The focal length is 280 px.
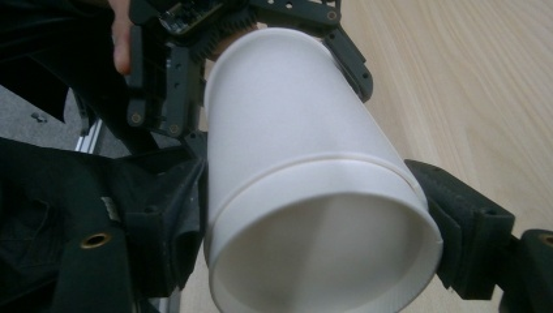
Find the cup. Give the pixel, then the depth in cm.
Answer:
(292,118), 7.7 cm

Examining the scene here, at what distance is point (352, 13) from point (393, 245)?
318 mm

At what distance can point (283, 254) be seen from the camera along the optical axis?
0.235 feet

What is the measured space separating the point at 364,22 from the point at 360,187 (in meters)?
0.306

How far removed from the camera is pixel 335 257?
72 millimetres

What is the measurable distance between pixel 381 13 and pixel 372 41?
1.79 inches

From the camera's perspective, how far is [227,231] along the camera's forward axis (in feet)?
0.215

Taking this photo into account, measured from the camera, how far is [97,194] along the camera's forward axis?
1.074 ft

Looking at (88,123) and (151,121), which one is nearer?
(151,121)

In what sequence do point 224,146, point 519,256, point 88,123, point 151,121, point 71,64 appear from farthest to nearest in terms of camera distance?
point 88,123
point 71,64
point 151,121
point 224,146
point 519,256

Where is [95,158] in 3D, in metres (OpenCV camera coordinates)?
(-0.244, 0.003, 0.381)

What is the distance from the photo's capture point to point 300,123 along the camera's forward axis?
76 mm

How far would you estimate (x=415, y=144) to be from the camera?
0.773 ft

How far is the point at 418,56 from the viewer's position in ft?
0.918

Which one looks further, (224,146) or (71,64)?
(71,64)

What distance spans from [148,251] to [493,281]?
0.080 metres

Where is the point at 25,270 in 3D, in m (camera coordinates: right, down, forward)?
(-0.226, 0.103, 0.255)

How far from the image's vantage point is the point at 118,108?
1.391ft
